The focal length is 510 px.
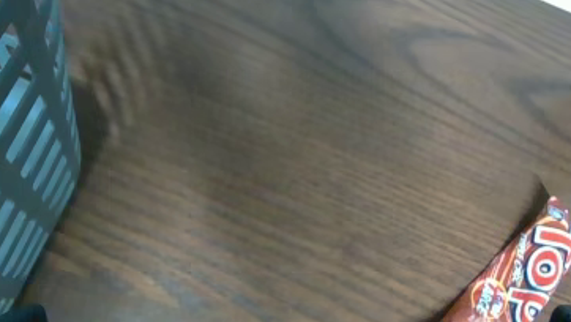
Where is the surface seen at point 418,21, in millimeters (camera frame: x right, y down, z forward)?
(112, -117, 427)

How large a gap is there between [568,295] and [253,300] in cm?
24.2

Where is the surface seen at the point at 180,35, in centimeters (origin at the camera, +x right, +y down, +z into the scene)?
(-7.8, -9.3, 37.9)

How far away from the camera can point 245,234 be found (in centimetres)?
34.7

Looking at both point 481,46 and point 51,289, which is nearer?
point 51,289

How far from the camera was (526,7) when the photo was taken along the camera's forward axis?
1.498 feet

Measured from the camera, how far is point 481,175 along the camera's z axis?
15.65 inches

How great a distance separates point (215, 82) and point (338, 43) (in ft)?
0.34

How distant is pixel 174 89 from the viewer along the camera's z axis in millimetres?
365

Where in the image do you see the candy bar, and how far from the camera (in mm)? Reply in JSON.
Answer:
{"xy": [500, 310], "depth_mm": 345}

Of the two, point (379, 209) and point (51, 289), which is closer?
point (51, 289)

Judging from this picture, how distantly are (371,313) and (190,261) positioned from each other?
5.02 inches

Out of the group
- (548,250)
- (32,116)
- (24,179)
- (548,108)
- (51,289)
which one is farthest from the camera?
(548,108)

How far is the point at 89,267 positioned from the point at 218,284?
81mm

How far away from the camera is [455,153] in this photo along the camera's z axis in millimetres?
398

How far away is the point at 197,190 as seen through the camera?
349mm

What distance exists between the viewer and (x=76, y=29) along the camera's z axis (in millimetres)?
363

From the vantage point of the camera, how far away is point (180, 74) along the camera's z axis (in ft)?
1.21
